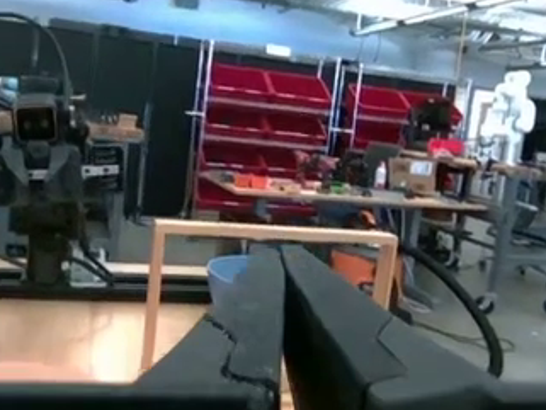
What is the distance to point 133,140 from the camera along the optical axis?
3016mm

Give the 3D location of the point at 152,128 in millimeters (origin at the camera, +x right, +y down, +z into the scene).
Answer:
(-973, -615, 4314)

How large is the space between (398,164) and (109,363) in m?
3.270

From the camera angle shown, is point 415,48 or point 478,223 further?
point 415,48

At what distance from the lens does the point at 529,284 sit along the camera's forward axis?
4311mm

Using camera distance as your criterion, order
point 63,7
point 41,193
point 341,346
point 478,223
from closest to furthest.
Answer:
point 341,346, point 41,193, point 478,223, point 63,7

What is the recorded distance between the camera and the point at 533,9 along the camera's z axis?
17.273 ft

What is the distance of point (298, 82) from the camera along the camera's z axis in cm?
446.6

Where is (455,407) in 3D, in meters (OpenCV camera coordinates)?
(0.014, 0.015, 0.043)

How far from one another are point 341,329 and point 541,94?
6.214 metres

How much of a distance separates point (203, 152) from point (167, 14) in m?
1.653

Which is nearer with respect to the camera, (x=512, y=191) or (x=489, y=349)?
(x=489, y=349)

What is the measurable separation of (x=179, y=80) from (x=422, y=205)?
215.3 cm

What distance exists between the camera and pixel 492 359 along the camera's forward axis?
2.729m

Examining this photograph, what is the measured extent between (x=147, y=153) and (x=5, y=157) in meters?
3.851

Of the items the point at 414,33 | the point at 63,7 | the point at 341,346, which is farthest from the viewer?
the point at 414,33

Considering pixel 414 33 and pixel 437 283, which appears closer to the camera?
pixel 437 283

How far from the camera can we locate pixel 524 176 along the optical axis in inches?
136.79

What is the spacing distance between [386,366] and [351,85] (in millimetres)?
4804

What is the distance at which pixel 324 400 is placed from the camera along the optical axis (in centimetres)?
7.6

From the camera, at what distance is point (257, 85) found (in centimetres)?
438.0

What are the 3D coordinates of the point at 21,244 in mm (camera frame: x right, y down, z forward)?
(-370, 58, 778)

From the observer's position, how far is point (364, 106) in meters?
4.638
